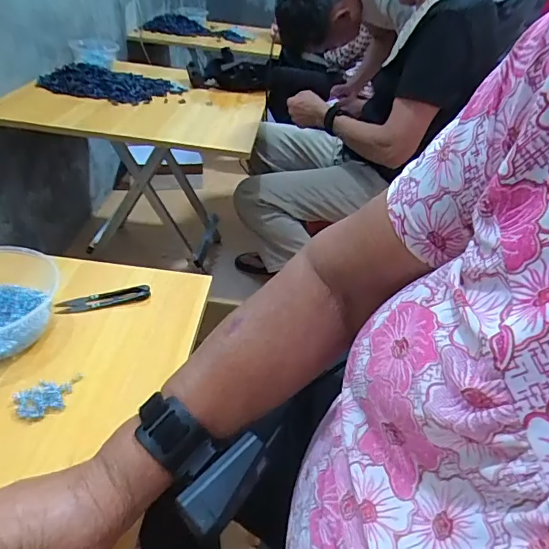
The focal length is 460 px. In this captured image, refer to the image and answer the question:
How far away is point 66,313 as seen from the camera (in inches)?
20.31

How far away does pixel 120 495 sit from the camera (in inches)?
11.67

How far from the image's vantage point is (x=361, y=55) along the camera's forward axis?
1998mm

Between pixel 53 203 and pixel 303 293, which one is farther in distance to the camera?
pixel 53 203

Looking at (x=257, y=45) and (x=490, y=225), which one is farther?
(x=257, y=45)

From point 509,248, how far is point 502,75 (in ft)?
0.327

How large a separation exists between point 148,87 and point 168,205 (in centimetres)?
65.1

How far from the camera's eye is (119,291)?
21.47 inches

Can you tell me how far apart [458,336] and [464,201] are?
3.10 inches

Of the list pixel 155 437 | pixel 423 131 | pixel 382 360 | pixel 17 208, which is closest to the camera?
pixel 382 360

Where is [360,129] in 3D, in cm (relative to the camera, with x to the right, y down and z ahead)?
(18.8, -31.8, 101.1)

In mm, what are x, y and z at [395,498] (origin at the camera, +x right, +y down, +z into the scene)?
(64, 118, 244)

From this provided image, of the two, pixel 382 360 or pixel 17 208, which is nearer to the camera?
pixel 382 360

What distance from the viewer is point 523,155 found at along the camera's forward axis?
0.695ft

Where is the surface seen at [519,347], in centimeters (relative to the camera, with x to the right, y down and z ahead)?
(9.9, 3.0, 18.7)

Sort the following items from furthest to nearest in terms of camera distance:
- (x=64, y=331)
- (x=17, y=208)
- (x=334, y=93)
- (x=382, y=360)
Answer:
(x=334, y=93) → (x=17, y=208) → (x=64, y=331) → (x=382, y=360)

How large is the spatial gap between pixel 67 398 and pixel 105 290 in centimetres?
15.1

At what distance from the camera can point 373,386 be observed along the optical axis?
0.258 meters

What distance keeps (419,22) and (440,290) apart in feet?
2.923

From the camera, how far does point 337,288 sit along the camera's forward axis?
33.5 centimetres

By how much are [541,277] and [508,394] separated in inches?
2.05

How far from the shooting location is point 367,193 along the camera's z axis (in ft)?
3.807

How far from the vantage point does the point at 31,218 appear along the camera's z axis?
120.8 cm
